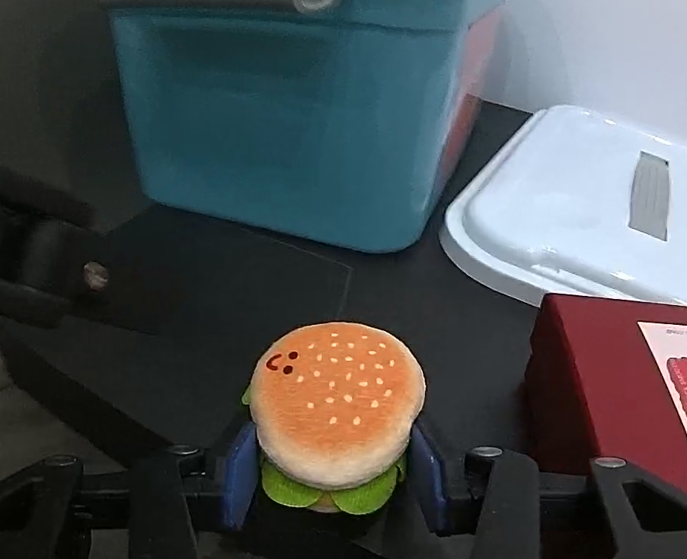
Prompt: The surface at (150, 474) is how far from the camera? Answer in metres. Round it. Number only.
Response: 0.09

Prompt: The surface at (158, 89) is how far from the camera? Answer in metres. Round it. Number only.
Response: 0.25

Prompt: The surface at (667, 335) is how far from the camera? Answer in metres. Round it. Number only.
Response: 0.17

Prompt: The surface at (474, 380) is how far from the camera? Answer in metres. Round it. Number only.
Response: 0.20

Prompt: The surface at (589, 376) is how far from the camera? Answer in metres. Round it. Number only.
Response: 0.15

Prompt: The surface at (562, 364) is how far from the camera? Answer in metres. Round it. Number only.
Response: 0.16

